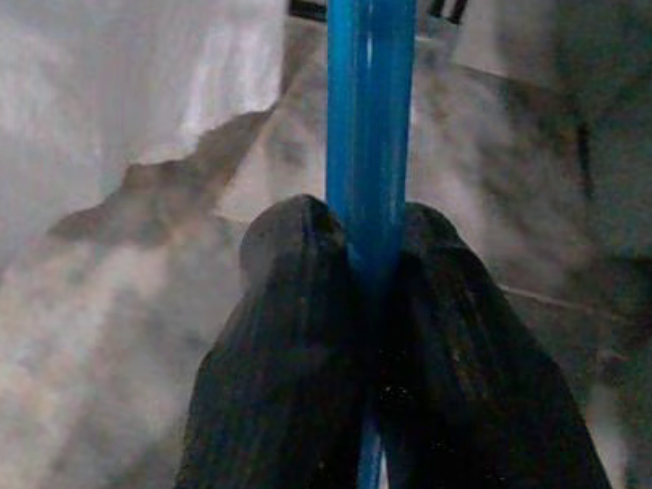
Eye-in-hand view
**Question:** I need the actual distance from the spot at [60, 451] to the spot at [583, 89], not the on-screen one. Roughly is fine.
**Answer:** About 71 centimetres

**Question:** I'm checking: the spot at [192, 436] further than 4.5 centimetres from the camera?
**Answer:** Yes

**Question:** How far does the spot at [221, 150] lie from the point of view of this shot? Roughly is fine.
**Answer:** About 80 centimetres

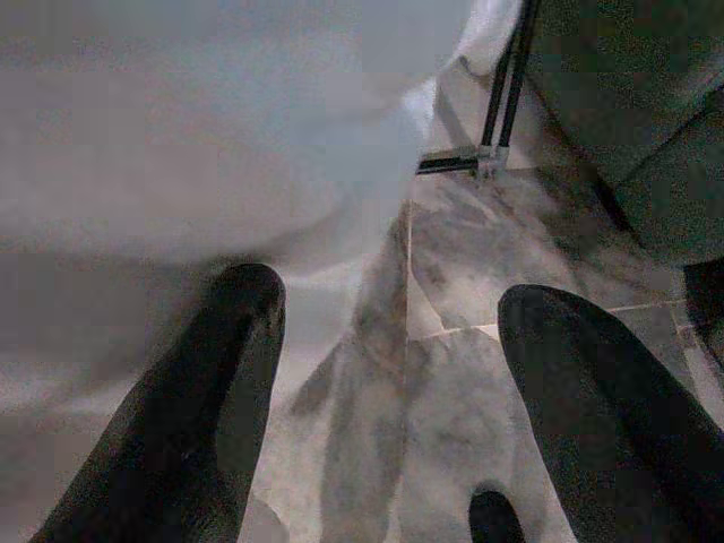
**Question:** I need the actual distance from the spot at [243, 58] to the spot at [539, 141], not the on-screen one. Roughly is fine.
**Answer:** About 92 centimetres

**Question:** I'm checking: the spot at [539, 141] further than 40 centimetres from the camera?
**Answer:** Yes

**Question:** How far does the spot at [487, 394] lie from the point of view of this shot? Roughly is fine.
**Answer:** About 70 centimetres

